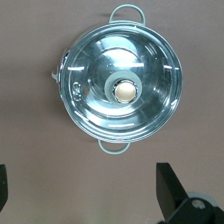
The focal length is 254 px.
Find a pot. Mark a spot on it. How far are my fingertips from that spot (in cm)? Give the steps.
Where the fingertips would meet: pixel (81, 167), depth ≈ 16.4 cm
Pot: pixel (120, 84), depth ≈ 45.1 cm
Forward = object depth − fingertip depth = 45.1 − 16.4 = 28.7 cm
Right of the fingertips ≈ 4.9 cm
Down from the fingertips ≈ -4.4 cm
Distance = √(forward² + right² + down²) = √(28.7² + 4.9² + (-4.4)²) = 29.4 cm
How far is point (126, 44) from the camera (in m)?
0.575
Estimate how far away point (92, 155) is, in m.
0.665
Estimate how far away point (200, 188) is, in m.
0.694
